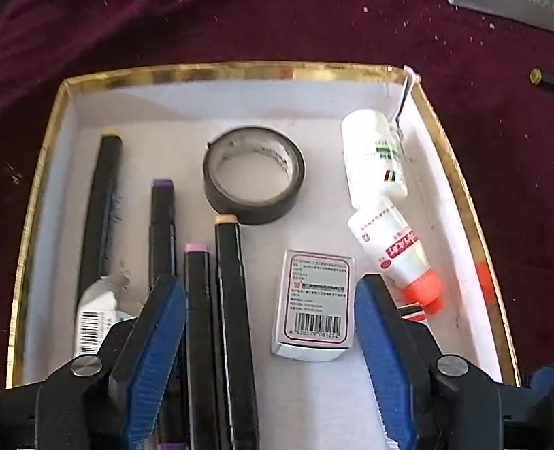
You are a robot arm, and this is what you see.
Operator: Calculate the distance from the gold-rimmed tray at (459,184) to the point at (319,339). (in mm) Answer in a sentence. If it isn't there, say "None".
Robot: The distance separating the gold-rimmed tray at (459,184) and the point at (319,339) is roughly 116 mm.
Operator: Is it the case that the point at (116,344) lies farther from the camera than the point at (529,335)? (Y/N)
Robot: N.
